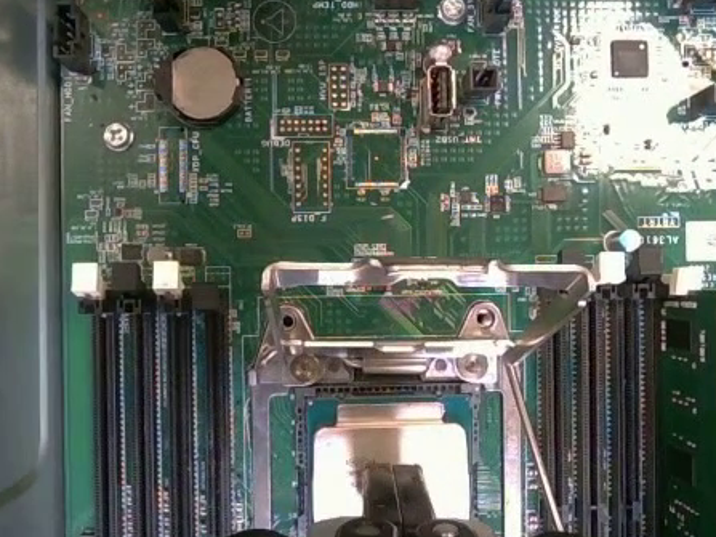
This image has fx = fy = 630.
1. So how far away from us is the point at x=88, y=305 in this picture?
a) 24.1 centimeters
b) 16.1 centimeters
b
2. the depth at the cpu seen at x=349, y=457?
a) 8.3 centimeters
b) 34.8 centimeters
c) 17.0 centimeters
c
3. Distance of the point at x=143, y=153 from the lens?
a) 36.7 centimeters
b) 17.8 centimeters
b
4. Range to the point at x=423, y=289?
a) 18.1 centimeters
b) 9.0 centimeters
a
